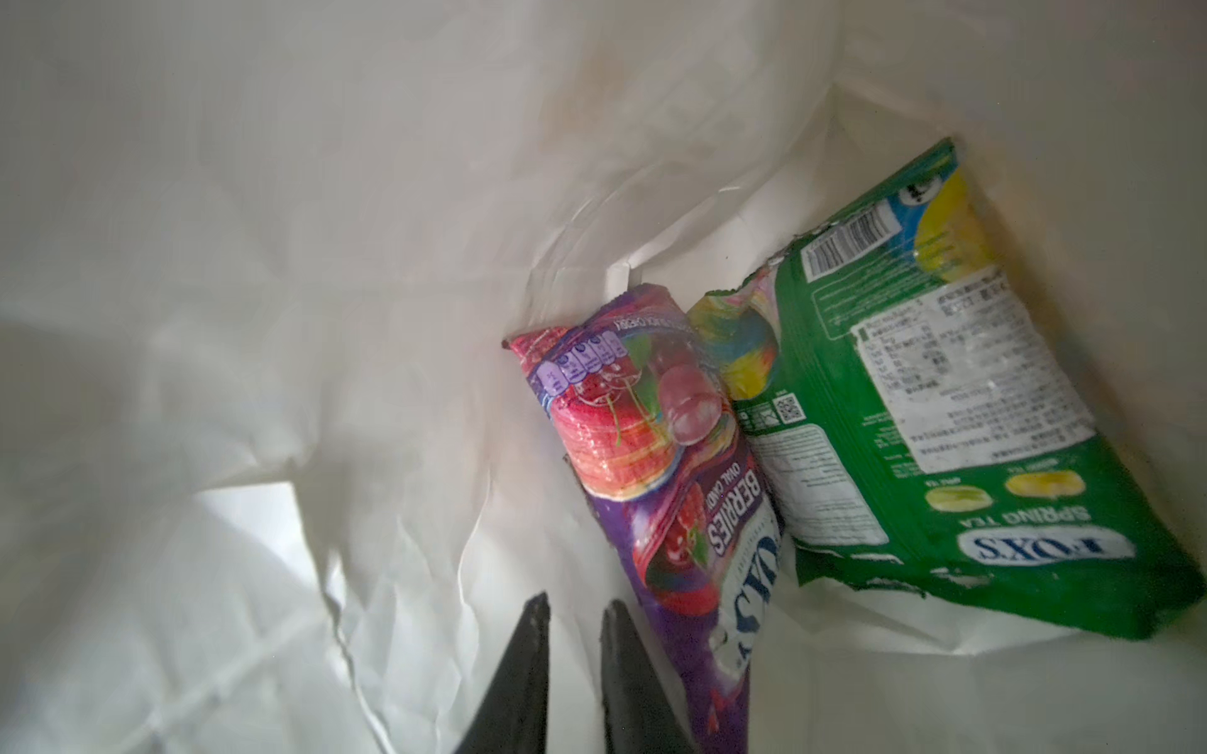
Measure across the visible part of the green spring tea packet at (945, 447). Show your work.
Physical size ~ 12.8 cm
Opposite edges: (789, 538), (1067, 377)
Apparent size = sqrt((1067 - 789)**2 + (538 - 377)**2) = 321 px
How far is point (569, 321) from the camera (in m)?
0.18
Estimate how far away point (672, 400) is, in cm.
16.8
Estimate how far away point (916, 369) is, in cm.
15.1
